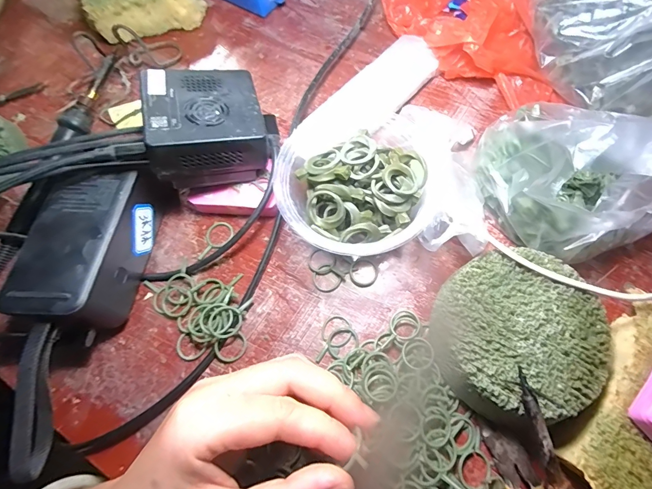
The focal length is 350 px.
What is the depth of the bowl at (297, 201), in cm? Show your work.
Endpoints: (274, 178), (443, 177)
Real size ≈ 13.1 cm
Size in the image = √((443 − 274)² + (178 − 177)²) = 169 px
Depth = focal length × real size / size in the image = 350 × 13.1 / 169 = 27.1 cm
